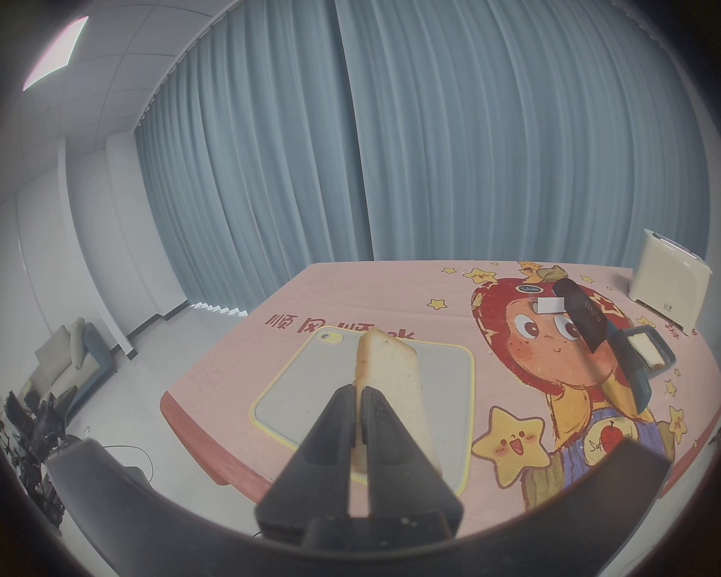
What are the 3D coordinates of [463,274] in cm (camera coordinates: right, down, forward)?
(25.5, -3.6, 44.7)

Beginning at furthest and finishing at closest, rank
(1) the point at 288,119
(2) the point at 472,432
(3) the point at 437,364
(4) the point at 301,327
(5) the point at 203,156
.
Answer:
(5) the point at 203,156 → (1) the point at 288,119 → (4) the point at 301,327 → (3) the point at 437,364 → (2) the point at 472,432

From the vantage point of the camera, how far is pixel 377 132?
0.803 m

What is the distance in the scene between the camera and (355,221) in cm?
105.0

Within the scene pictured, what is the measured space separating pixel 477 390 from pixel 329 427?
214mm

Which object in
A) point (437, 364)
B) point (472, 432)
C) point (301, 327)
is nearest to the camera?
point (472, 432)

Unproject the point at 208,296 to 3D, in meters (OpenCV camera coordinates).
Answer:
(-1.963, 0.104, 2.139)

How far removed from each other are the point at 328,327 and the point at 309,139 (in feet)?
3.465

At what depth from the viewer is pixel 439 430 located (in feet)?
0.539

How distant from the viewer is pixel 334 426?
2.47 inches

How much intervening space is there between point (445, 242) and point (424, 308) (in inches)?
30.17

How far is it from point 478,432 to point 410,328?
0.187 metres

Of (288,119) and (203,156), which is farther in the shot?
(203,156)

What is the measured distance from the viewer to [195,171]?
1.233 meters

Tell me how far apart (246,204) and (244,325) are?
1.259 metres

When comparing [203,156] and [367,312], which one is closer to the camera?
[367,312]

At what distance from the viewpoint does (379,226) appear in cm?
102.1

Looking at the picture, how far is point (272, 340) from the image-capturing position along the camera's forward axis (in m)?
0.342

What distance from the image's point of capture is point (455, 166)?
0.775 metres

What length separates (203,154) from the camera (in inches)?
44.21

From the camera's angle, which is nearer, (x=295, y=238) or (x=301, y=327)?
(x=301, y=327)

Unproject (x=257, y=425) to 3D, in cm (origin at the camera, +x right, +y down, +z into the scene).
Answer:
(-12.8, 16.9, 19.4)

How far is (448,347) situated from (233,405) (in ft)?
1.048
